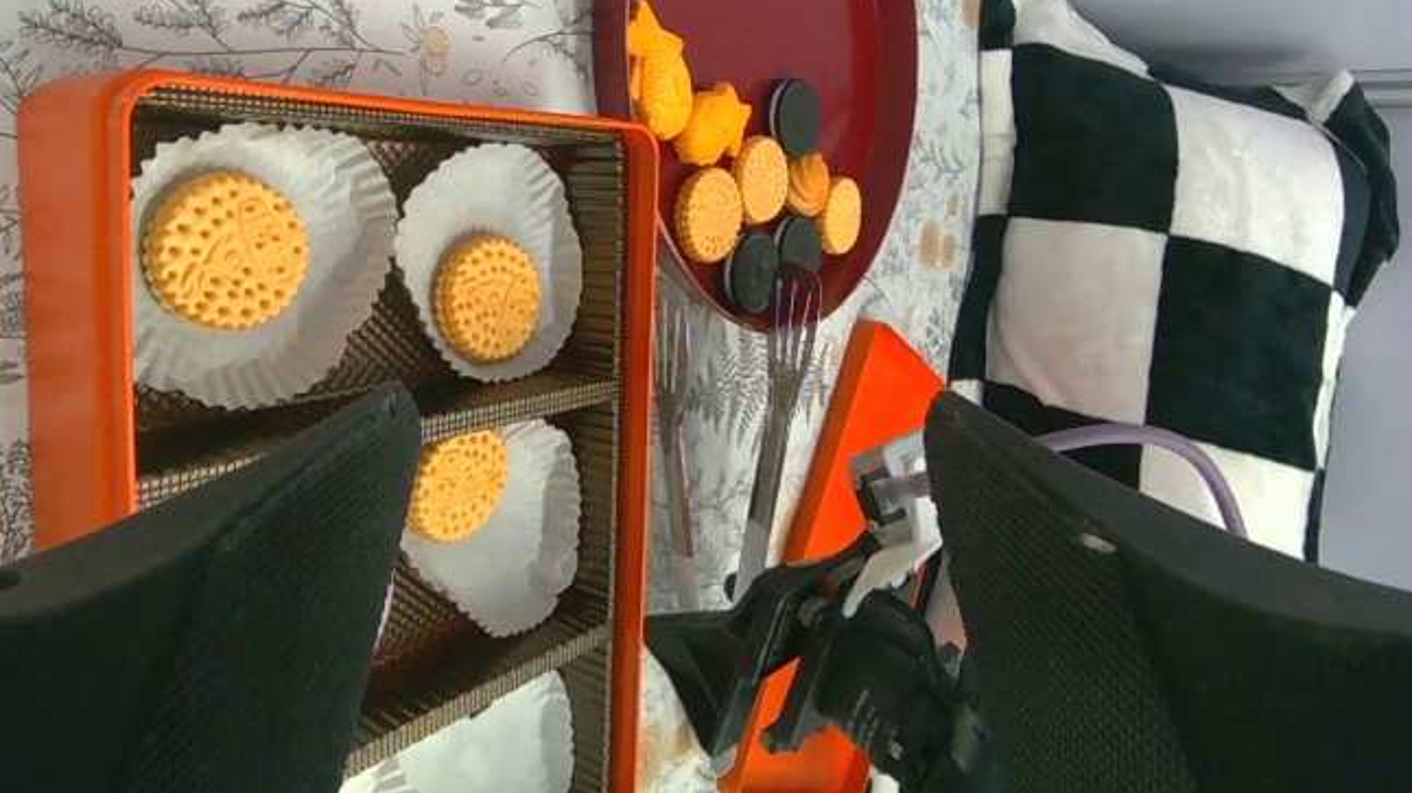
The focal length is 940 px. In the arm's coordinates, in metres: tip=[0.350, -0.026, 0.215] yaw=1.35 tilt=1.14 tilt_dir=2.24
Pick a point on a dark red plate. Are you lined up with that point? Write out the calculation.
Dark red plate: pixel (787, 7)
Where the gripper would land, going straight down: (122, 310)
Gap right in the image ≈ 0.365 m
Gap up in the image ≈ 0.142 m
Image right, in the arm's axes = (cos(yaw), sin(yaw)) = (cos(1.35), sin(1.35)) = (0.219, 0.976)
Image up, in the arm's axes = (-sin(yaw), cos(yaw)) = (-0.976, 0.219)
Move = gap right × image right + gap up × image up = 0.365 × (0.219, 0.976) + 0.142 × (-0.976, 0.219) = (-0.059, 0.387) m
Goal = tip + move = (0.350, -0.026) + (-0.059, 0.387) = (0.291, 0.361) m
Length of the move = √((-0.059)² + 0.387²) = 0.391 m
Lined up (within 0.02 m)? 0.391 ≥ 0.02, so no
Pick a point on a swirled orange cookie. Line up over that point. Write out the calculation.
Swirled orange cookie: pixel (460, 483)
Where the gripper would land, going straight down: (122, 310)
Gap right in the image ≈ 0.114 m
Gap up in the image ≈ -0.077 m
Image right, in the arm's axes = (cos(yaw), sin(yaw)) = (cos(1.35), sin(1.35)) = (0.219, 0.976)
Image up, in the arm's axes = (-sin(yaw), cos(yaw)) = (-0.976, 0.219)
Move = gap right × image right + gap up × image up = 0.114 × (0.219, 0.976) + (-0.077) × (-0.976, 0.219) = (0.100, 0.094) m
Goal = tip + move = (0.350, -0.026) + (0.100, 0.094) = (0.450, 0.068) m
Length of the move = √(0.100² + 0.094²) = 0.137 m
Lined up before the move (within 0.02 m)? 0.137 ≥ 0.02, so no
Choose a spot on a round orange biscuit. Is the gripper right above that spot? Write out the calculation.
Round orange biscuit: pixel (704, 221)
Where the gripper would land, going straight down: (122, 310)
Gap right in the image ≈ 0.272 m
Gap up in the image ≈ 0.020 m
Image right, in the arm's axes = (cos(yaw), sin(yaw)) = (cos(1.35), sin(1.35)) = (0.219, 0.976)
Image up, in the arm's axes = (-sin(yaw), cos(yaw)) = (-0.976, 0.219)
Move = gap right × image right + gap up × image up = 0.272 × (0.219, 0.976) + 0.020 × (-0.976, 0.219) = (0.040, 0.270) m
Goal = tip + move = (0.350, -0.026) + (0.040, 0.270) = (0.390, 0.244) m
Length of the move = √(0.040² + 0.270²) = 0.273 m
Lined up (within 0.02 m)? 0.273 ≥ 0.02, so no
